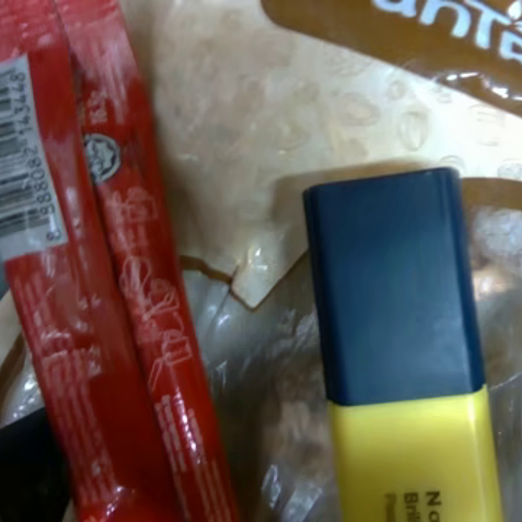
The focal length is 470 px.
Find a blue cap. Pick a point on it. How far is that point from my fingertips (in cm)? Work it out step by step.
Where the fingertips would meet: pixel (320, 429), depth ≈ 9.5 cm
Blue cap: pixel (386, 224), depth ≈ 6.6 cm
Forward = object depth − fingertip depth = 6.6 − 9.5 = -2.9 cm
Right of the fingertips ≈ 0.9 cm
Down from the fingertips ≈ -3.9 cm
Distance = √(forward² + right² + down²) = √((-2.9)² + 0.9² + (-3.9)²) = 4.9 cm
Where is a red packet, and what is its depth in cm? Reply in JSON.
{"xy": [118, 131], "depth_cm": 7.2}
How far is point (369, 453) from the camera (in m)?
0.07
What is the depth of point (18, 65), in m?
0.07
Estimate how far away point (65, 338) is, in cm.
7.2
